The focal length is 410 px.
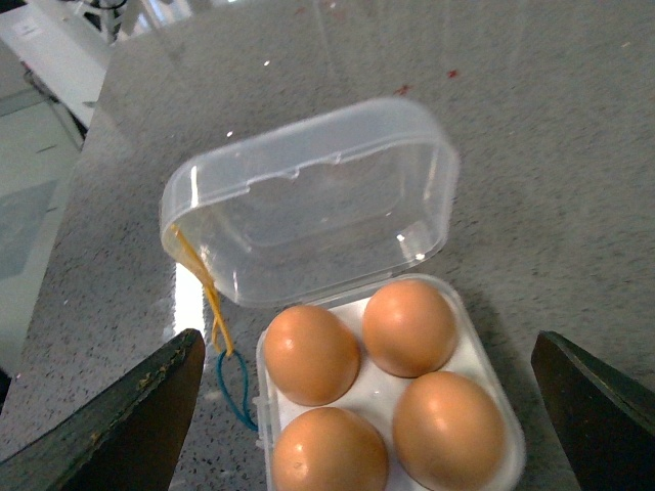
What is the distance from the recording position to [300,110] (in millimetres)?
374

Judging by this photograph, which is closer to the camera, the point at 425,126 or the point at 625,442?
the point at 625,442

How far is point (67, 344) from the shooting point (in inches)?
10.77

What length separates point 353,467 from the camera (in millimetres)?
137

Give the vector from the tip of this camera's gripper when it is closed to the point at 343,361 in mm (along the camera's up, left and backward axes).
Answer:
(-24, 1, -72)

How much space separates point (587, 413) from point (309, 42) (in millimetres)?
467

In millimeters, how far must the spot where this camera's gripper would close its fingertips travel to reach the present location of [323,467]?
61

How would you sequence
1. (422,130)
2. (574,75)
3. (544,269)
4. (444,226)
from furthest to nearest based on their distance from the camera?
(574,75) → (544,269) → (444,226) → (422,130)

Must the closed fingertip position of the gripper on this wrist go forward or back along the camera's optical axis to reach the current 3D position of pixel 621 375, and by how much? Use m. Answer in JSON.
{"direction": "back", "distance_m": 0.020}

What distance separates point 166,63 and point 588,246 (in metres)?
0.518

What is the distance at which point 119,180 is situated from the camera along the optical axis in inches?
14.95

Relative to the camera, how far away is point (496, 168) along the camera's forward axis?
277 millimetres

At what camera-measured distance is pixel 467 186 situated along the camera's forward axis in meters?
0.273

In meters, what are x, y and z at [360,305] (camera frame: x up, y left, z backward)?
(-0.026, -0.016, -0.197)

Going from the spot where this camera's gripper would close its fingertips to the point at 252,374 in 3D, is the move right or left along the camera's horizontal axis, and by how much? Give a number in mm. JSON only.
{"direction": "left", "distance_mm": 50}

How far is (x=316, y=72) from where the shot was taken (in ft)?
1.347

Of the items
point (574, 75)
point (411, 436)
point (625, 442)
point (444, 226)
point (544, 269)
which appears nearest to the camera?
point (625, 442)

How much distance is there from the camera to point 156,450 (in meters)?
0.079

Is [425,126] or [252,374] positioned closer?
[425,126]

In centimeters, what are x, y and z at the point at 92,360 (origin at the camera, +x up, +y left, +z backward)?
(-7.1, 15.2, -26.0)

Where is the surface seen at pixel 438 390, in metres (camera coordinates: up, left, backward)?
(-0.049, -0.039, -0.143)

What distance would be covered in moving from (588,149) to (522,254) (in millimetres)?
98

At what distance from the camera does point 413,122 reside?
11.8cm

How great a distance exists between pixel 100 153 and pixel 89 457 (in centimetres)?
43.2

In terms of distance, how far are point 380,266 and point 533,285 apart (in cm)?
8.8

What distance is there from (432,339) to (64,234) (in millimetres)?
331

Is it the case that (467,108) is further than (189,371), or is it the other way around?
(467,108)
